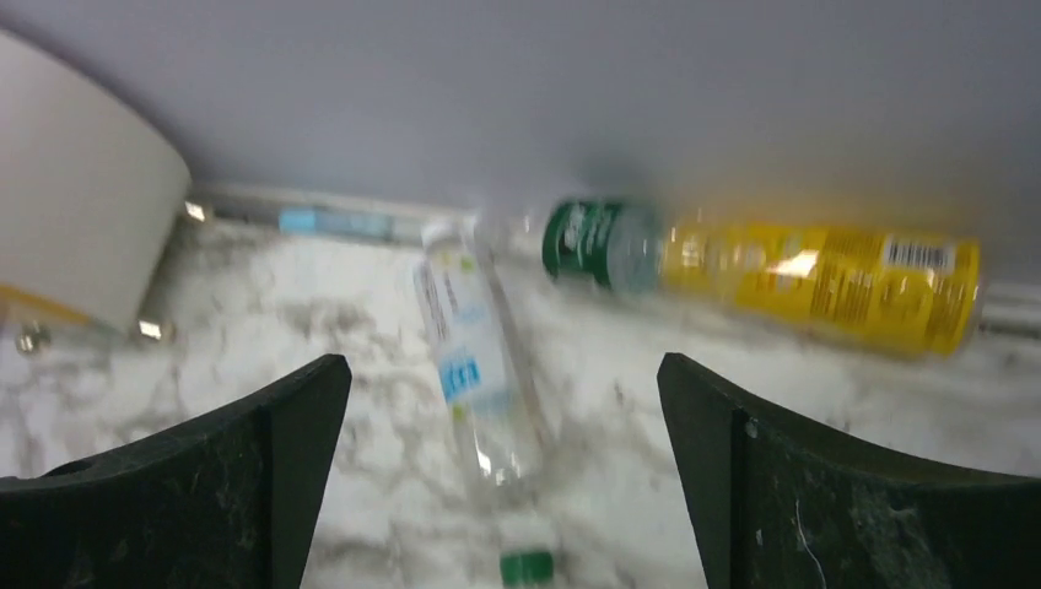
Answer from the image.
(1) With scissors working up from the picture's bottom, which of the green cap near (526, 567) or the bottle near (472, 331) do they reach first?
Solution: The green cap
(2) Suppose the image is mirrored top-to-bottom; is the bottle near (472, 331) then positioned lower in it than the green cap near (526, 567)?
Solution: Yes
